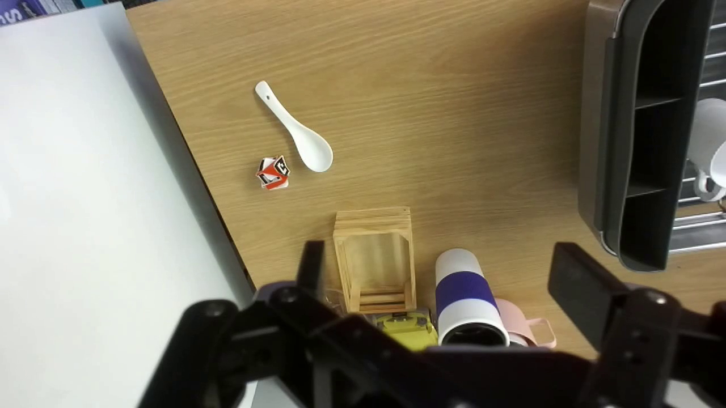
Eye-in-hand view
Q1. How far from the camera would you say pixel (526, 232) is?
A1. Looks like 64.3 centimeters.

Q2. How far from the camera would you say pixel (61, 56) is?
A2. Looks like 49.6 centimeters.

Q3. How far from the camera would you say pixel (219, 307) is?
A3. Looks like 10.7 centimeters.

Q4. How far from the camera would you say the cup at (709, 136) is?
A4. Looks like 42.7 centimeters.

